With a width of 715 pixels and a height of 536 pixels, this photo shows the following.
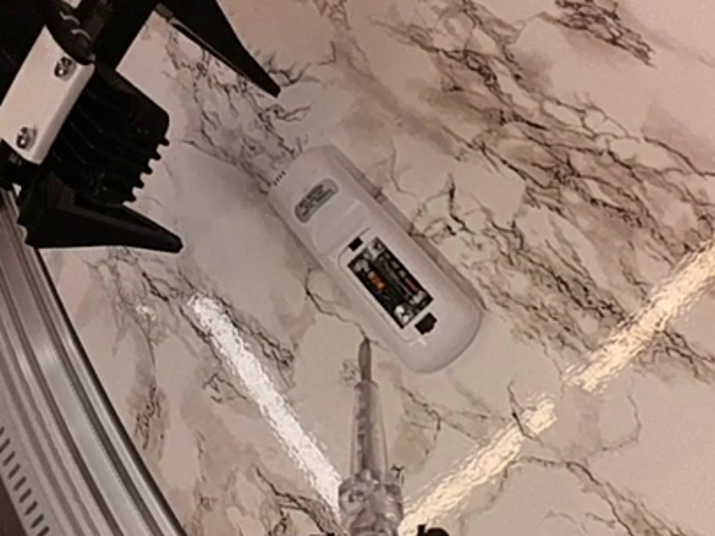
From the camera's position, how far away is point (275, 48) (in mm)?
388

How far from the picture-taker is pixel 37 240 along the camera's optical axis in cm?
23.4

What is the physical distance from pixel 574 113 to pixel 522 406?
158 mm

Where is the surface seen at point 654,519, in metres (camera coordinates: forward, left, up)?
(0.252, -0.142, -0.121)

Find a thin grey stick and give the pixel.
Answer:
(365,450)

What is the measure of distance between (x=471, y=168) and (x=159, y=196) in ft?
0.68

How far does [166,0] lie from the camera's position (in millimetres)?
217

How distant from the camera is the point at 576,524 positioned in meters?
0.26

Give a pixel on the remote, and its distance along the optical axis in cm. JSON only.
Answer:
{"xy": [377, 279], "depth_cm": 30.6}

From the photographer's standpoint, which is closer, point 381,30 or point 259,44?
point 381,30

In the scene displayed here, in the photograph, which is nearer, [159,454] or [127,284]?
[159,454]

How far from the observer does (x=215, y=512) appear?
12.93 inches

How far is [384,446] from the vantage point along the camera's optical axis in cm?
30.4

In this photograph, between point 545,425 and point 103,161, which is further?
point 545,425

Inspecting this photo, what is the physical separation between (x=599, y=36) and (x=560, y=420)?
21.4 cm

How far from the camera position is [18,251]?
434 millimetres

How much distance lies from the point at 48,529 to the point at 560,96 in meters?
0.44

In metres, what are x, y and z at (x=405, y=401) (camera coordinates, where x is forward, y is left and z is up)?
(0.307, -0.025, -0.068)

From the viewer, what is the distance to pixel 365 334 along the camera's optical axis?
1.055 feet
